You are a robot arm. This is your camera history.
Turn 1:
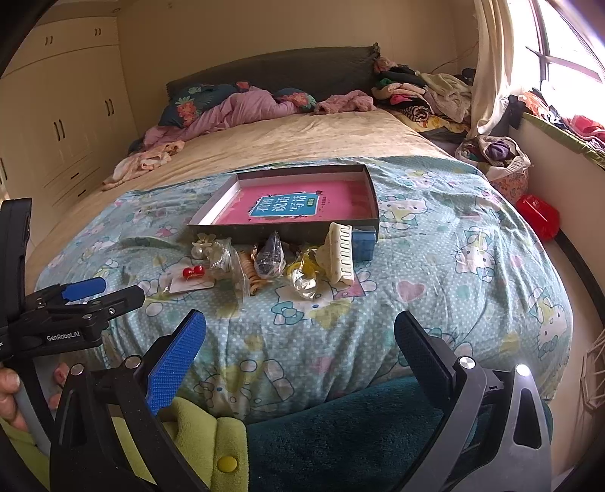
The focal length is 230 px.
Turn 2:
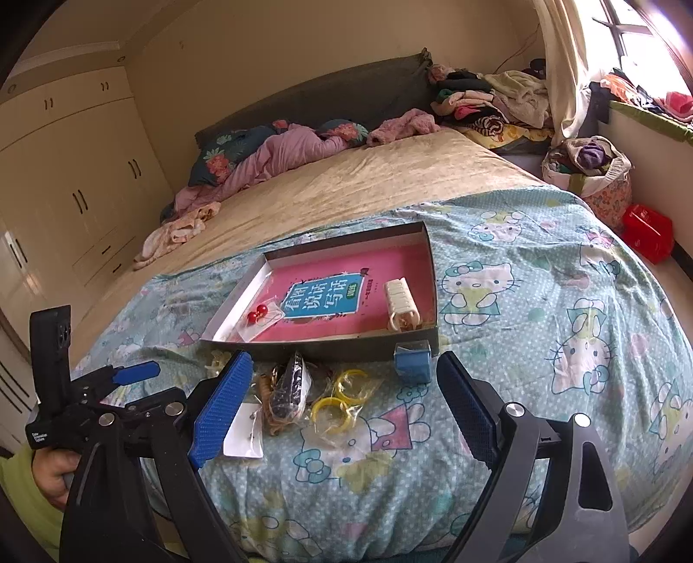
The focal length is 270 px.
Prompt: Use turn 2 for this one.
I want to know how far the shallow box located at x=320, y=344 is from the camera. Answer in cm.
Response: The camera is 26.1 centimetres from the shallow box located at x=320, y=344.

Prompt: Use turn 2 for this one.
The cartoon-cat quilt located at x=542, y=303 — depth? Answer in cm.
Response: It's about 24.0 centimetres away.

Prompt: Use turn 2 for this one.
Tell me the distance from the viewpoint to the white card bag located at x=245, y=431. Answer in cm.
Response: It's 22.9 centimetres away.

